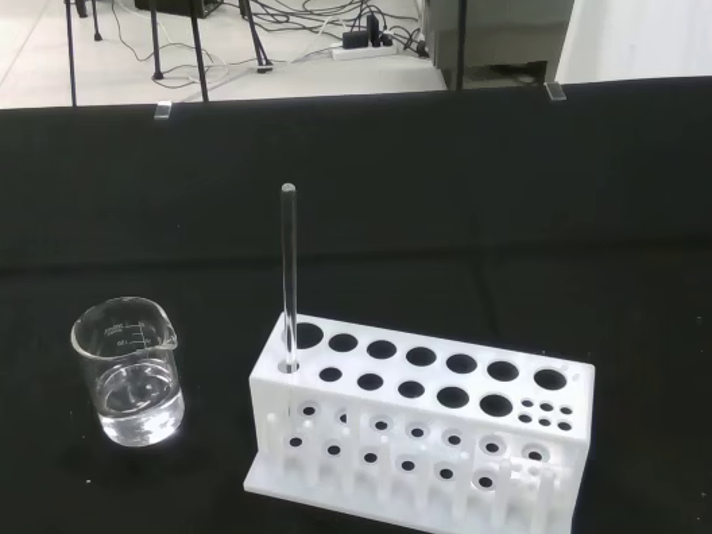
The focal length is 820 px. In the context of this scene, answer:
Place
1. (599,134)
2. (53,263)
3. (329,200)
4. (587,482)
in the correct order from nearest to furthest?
(587,482) → (53,263) → (329,200) → (599,134)

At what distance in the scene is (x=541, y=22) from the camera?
2.468 m

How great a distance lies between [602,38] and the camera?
1915 millimetres

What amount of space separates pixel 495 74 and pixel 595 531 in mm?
2284

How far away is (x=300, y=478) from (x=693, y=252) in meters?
0.454

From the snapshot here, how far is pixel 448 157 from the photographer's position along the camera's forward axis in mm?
946

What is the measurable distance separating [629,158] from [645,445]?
414mm

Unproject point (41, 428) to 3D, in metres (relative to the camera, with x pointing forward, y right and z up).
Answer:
(0.643, -0.247, -0.127)

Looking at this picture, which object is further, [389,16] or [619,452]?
[389,16]

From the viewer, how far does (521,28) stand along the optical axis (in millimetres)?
2484

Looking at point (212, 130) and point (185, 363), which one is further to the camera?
point (212, 130)

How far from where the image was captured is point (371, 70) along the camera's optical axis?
2873 millimetres

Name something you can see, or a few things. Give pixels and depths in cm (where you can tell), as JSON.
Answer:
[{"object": "small clear glass beaker", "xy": [130, 370]}, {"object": "thin clear glass rod", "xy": [287, 274]}, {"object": "white test tube rack", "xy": [418, 429], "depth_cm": 58.6}]

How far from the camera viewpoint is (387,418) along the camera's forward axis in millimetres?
556

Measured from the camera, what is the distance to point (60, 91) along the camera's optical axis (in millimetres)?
2713

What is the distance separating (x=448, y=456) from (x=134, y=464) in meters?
0.235

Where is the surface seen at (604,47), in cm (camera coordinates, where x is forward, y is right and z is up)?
(190.3, 56.2, 49.6)

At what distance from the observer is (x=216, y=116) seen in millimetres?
1027
